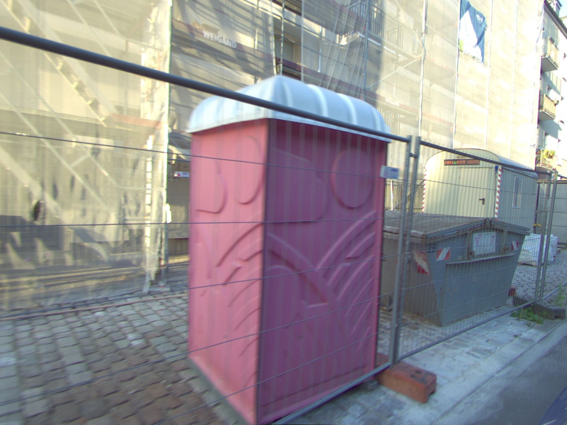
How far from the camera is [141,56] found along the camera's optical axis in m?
1.27

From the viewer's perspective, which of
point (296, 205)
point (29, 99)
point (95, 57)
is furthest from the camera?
point (29, 99)

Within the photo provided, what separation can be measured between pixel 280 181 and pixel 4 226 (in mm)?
7062

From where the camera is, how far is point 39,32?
3.88ft

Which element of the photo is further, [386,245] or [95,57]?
[386,245]

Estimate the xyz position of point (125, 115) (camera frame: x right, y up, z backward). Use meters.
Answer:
(-2.23, 1.31, -5.04)

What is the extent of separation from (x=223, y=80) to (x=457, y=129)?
49.3ft

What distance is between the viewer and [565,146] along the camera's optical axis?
28.8 metres

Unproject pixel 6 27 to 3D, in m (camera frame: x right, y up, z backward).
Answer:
(-0.87, 0.56, -1.13)

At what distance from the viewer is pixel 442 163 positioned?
1013 centimetres

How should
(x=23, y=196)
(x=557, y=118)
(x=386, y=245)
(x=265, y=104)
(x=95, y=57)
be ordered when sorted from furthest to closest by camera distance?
1. (x=557, y=118)
2. (x=23, y=196)
3. (x=386, y=245)
4. (x=265, y=104)
5. (x=95, y=57)

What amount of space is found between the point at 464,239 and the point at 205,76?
13.3 feet

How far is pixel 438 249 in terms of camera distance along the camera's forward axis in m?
4.03

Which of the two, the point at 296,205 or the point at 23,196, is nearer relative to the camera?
the point at 296,205

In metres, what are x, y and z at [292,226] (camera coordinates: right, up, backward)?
(0.06, -0.09, -2.29)

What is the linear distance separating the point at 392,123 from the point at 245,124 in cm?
144

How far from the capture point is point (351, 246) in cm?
501

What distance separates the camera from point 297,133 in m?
2.31

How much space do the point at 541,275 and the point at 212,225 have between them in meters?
7.73

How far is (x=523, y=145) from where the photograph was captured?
18.3 meters

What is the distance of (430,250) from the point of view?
3.97 meters

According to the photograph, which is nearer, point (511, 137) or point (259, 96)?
point (259, 96)

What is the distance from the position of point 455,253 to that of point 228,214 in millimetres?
3643
